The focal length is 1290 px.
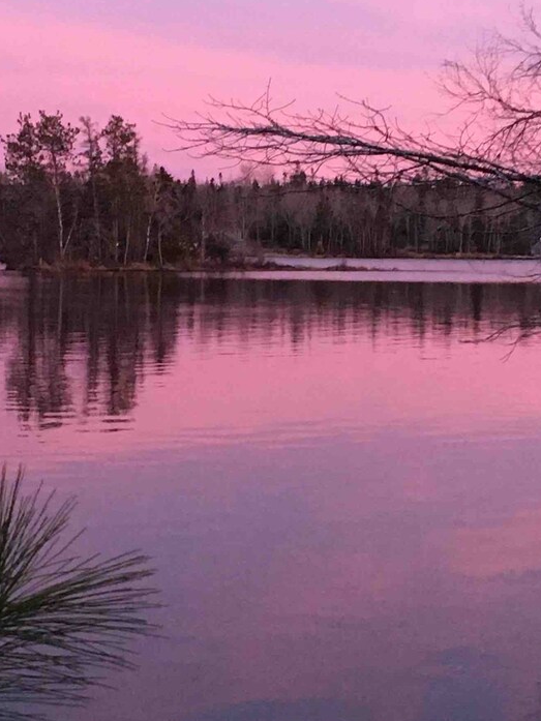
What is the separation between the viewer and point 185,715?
9252 mm

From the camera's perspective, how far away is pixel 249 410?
2464 cm

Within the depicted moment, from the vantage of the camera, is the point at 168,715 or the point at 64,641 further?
the point at 168,715

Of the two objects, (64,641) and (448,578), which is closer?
(64,641)

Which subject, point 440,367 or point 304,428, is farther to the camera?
point 440,367

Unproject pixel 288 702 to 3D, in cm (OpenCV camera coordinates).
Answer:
(13, 254, 953)

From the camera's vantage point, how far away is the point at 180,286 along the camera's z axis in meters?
76.3

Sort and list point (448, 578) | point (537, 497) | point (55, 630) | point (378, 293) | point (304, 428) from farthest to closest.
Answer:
point (378, 293) > point (304, 428) > point (537, 497) > point (448, 578) > point (55, 630)

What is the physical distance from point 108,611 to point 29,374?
2780 centimetres

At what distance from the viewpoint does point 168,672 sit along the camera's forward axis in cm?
1017

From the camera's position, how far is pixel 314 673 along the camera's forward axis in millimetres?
10184

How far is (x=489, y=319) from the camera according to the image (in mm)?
48478

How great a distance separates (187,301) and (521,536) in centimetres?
4558

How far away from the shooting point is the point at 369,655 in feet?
35.2

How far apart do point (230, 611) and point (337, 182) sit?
5646 millimetres

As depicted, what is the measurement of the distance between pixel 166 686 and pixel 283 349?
2715 cm

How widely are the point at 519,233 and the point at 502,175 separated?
47 cm

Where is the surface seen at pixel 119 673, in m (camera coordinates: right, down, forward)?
(-1.22, 2.53, 10.31)

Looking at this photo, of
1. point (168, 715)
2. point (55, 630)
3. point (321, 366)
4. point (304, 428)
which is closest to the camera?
point (55, 630)

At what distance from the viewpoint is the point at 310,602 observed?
39.8 feet

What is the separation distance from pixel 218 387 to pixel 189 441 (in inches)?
283

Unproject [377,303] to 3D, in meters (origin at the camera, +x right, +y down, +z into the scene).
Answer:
(5.00, -2.67, 61.00)

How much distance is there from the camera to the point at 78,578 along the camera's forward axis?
1973 mm
